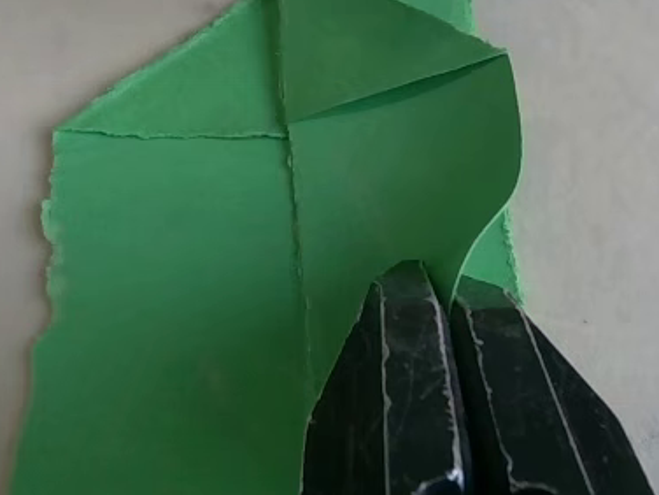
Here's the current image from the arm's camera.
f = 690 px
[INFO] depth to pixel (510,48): 0.12 m.
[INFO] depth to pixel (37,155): 0.11 m.
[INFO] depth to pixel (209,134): 0.12 m.
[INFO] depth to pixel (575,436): 0.06 m.
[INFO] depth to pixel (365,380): 0.07 m.
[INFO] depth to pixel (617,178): 0.11 m.
